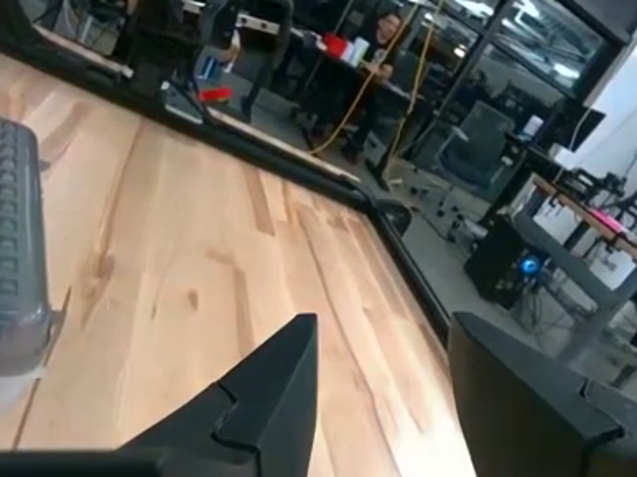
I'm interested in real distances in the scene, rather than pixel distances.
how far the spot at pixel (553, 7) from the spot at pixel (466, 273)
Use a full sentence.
The straight-line distance between the spot at pixel (553, 7) and the spot at pixel (466, 273) is 2.65 m.
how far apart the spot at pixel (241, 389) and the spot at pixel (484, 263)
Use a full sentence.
The vector from the spot at pixel (241, 389) to the spot at pixel (484, 263) has a length of 3.68 m.
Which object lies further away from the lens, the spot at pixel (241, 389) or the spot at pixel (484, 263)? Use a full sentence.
In terms of distance to the camera, between the spot at pixel (241, 389) and the spot at pixel (484, 263) the larger belongs to the spot at pixel (484, 263).
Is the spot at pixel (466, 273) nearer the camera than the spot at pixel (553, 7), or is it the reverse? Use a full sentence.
In the comparison between the spot at pixel (466, 273) and the spot at pixel (553, 7), the closer to the camera is the spot at pixel (466, 273).
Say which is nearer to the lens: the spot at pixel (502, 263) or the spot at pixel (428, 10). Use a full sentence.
The spot at pixel (502, 263) and the spot at pixel (428, 10) differ in depth, and the closer of them is the spot at pixel (502, 263).
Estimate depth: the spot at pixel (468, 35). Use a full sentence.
Seen from the camera, the spot at pixel (468, 35) lies at a depth of 4.49 m.
